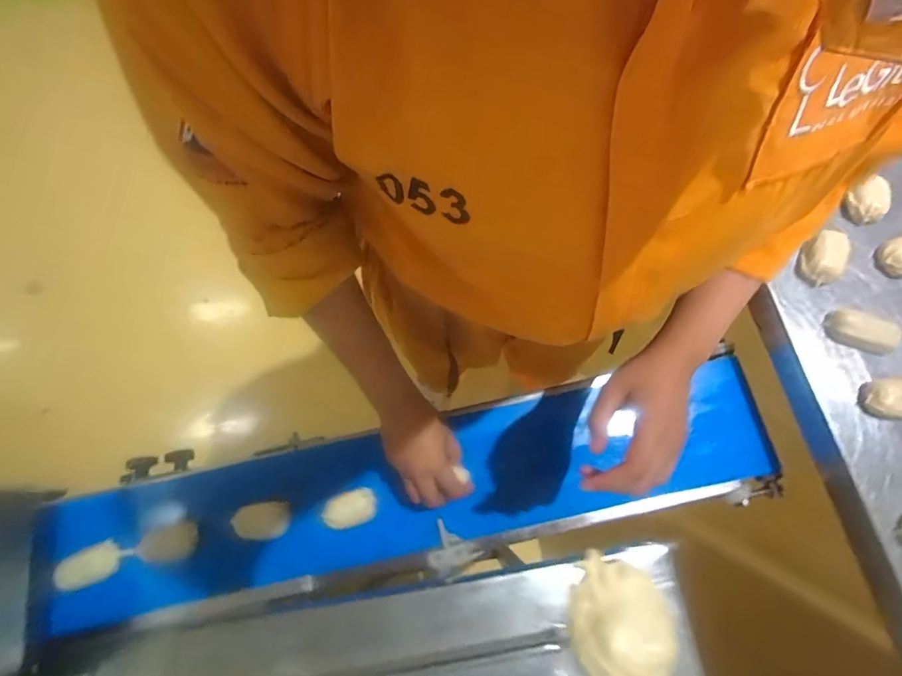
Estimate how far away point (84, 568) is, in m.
0.52
